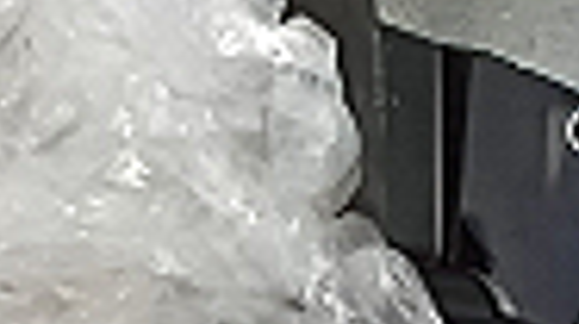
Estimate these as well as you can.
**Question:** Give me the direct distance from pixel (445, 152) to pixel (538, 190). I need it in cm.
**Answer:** I get 12.5 centimeters.

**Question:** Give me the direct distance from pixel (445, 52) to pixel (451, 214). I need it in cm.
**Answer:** I get 17.7 centimeters.

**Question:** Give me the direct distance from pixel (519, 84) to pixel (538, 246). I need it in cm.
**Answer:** I get 18.4 centimeters.

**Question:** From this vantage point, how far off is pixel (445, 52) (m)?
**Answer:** 0.620 meters.

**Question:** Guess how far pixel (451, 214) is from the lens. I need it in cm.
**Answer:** Close to 59.6 centimeters.

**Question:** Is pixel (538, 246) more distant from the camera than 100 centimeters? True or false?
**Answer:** false

